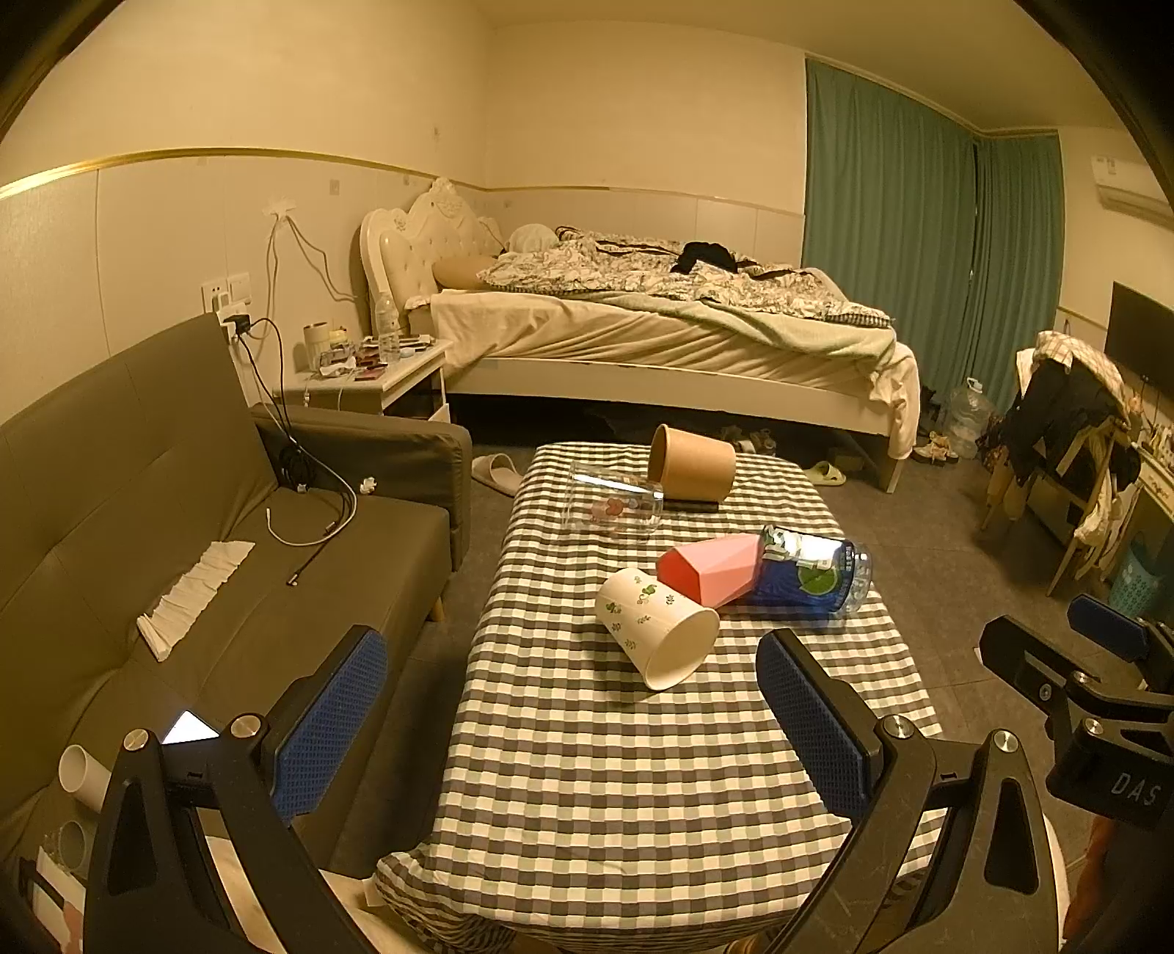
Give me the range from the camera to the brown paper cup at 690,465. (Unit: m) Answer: 0.488 meters
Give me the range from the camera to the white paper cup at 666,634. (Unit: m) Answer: 0.286 meters
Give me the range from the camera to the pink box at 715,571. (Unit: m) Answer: 0.351 meters
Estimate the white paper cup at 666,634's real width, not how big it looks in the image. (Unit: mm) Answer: 59 millimeters
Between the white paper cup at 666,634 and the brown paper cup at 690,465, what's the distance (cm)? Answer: 24.9 centimeters
